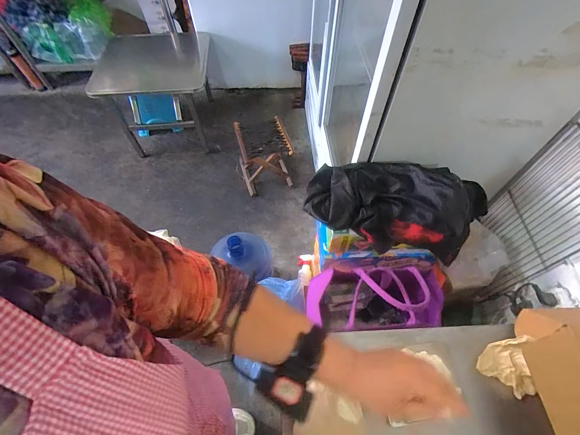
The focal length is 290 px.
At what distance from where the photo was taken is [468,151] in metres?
0.835

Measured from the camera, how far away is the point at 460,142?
2.622 feet

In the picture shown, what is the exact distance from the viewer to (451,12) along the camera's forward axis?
1.725ft

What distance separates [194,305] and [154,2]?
219.6 cm

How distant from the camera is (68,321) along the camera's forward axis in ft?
0.592

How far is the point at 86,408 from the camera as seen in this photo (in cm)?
18.2

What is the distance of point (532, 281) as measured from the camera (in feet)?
2.879

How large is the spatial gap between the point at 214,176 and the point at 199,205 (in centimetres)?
20.4

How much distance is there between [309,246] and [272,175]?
543mm

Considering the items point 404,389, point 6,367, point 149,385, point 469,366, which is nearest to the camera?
point 6,367

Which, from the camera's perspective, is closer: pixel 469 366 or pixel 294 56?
pixel 469 366

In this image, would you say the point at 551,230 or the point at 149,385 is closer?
the point at 149,385

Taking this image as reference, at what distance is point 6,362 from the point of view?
15.4cm

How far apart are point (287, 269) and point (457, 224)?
2.838 ft

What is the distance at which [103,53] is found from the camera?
1901 mm

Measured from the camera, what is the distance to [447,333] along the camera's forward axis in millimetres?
502

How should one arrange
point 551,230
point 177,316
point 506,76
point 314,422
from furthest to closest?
point 551,230
point 506,76
point 314,422
point 177,316

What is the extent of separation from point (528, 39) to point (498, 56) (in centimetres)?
5.5

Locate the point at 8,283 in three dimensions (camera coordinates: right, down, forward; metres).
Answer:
(-0.157, 0.037, 0.159)

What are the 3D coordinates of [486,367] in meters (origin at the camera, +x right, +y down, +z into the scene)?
(0.318, 0.243, 0.462)

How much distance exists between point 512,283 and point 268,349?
980 mm

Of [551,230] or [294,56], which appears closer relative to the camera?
[551,230]

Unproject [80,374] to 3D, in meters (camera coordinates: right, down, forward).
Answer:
(-0.132, 0.099, 0.180)
